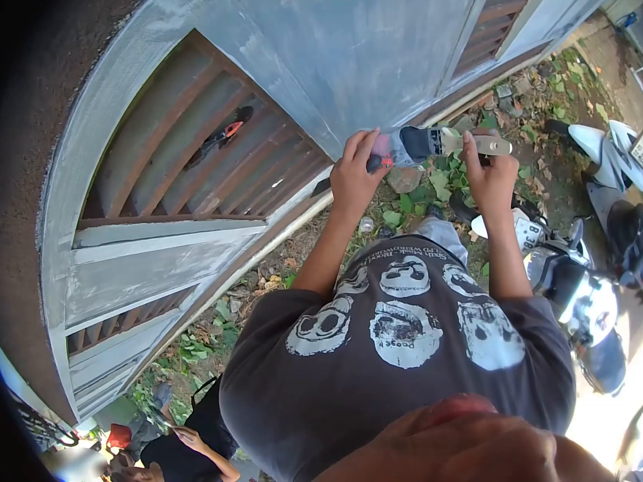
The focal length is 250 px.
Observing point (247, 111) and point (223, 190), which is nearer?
point (247, 111)

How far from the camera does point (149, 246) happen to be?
43.2 centimetres

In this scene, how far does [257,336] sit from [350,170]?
294 mm

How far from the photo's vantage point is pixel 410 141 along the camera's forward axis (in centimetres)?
40.6

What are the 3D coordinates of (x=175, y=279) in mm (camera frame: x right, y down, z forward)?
(-520, 134, 757)

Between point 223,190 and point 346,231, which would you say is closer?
point 346,231

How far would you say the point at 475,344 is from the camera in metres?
0.21

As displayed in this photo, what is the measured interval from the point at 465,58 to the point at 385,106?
0.47 m

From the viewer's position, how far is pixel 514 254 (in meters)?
0.30

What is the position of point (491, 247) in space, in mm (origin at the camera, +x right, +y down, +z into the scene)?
(260, 11, 316)

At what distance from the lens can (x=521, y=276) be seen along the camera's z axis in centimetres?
31.5

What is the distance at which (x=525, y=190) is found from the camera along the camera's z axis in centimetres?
121.9

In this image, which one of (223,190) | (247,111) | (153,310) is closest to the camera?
(247,111)

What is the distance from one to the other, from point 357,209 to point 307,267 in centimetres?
14.7

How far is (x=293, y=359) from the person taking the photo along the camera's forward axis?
0.783ft

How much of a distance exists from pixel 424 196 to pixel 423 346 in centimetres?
131.7

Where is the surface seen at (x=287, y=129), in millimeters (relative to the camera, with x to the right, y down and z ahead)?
(-87, -258, 534)

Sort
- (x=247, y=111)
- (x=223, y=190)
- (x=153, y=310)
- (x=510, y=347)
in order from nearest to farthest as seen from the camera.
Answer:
(x=510, y=347) < (x=247, y=111) < (x=223, y=190) < (x=153, y=310)

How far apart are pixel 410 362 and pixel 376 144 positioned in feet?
1.12

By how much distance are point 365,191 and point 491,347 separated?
12.27 inches

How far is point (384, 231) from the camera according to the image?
148.8 cm

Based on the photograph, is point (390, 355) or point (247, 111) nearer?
point (390, 355)

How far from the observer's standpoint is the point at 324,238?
18.10 inches
